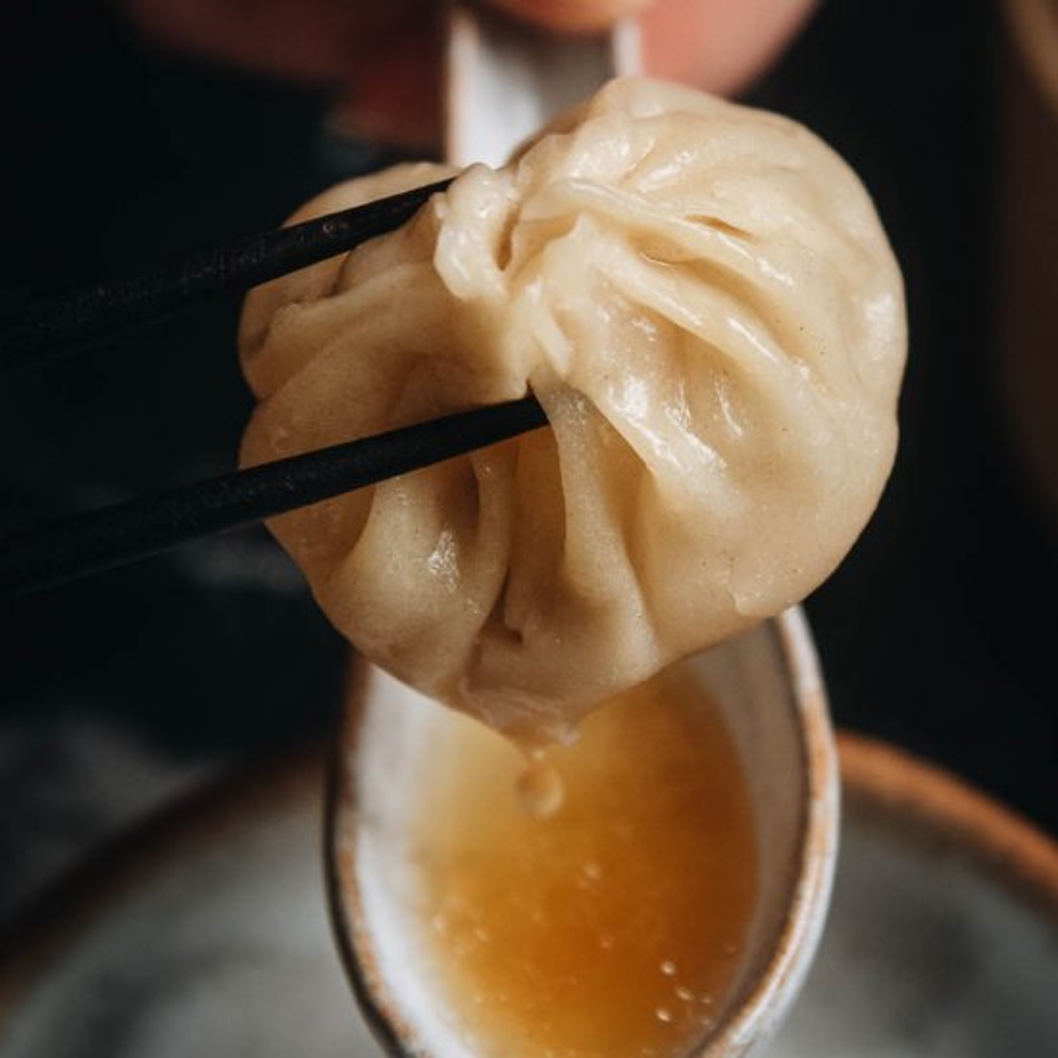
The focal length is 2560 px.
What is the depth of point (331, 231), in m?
0.183
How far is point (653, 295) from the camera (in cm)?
18.2
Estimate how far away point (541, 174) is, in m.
0.182
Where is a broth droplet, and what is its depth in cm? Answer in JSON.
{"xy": [539, 789], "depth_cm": 21.8}
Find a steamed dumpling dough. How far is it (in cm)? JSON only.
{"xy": [633, 379], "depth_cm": 18.2}
